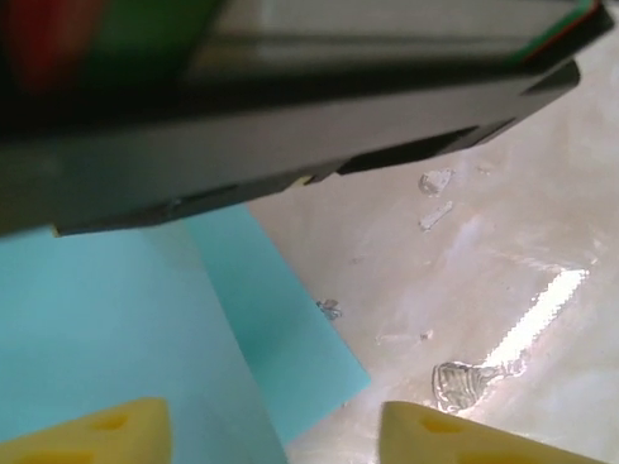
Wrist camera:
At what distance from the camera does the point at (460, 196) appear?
approx. 14.4 centimeters
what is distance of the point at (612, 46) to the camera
approx. 14.9 centimeters
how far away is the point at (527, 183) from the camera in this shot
approx. 14.5 centimeters
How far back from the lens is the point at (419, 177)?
approx. 14.3 centimeters
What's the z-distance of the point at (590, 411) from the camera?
approx. 14.4 centimeters
